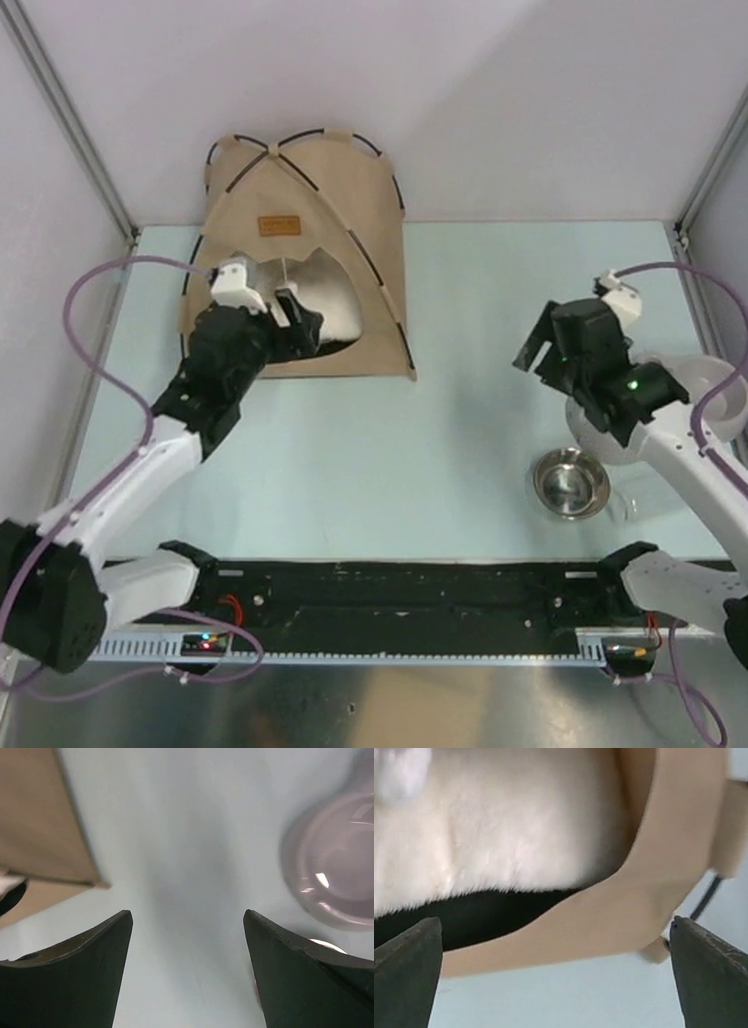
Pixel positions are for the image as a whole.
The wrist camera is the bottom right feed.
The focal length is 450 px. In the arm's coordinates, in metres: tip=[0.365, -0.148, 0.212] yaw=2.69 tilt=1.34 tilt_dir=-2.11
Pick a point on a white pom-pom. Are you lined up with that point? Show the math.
White pom-pom: pixel (394, 764)
Spot straight below the gripper: (456, 1015)
Gap right in the image ≈ -0.064 m
Gap up in the image ≈ 0.105 m
Image right, in the arm's axes = (cos(yaw), sin(yaw)) = (cos(2.69), sin(2.69)) = (-0.900, 0.436)
Image up, in the arm's axes = (-sin(yaw), cos(yaw)) = (-0.436, -0.900)
Move = gap right * image right + gap up * image up = -0.064 * (-0.900, 0.436) + 0.105 * (-0.436, -0.900) = (0.012, -0.122) m
Goal = tip + move = (0.365, -0.148) + (0.012, -0.122) = (0.377, -0.270) m
Length of the move = sqrt(0.012^2 + (-0.122)^2) = 0.123 m
Lined up (within 0.02 m)? 0.123 >= 0.02, so no
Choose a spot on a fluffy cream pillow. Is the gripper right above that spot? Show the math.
Fluffy cream pillow: pixel (512, 828)
Spot straight below the gripper: (456, 1015)
Gap right in the image ≈ 0.010 m
Gap up in the image ≈ 0.101 m
Image right, in the arm's axes = (cos(yaw), sin(yaw)) = (cos(2.69), sin(2.69)) = (-0.900, 0.436)
Image up, in the arm's axes = (-sin(yaw), cos(yaw)) = (-0.436, -0.900)
Move = gap right * image right + gap up * image up = 0.010 * (-0.900, 0.436) + 0.101 * (-0.436, -0.900) = (-0.053, -0.087) m
Goal = tip + move = (0.365, -0.148) + (-0.053, -0.087) = (0.312, -0.235) m
Length of the move = sqrt((-0.053)^2 + (-0.087)^2) = 0.102 m
Lined up (within 0.02 m)? 0.102 >= 0.02, so no
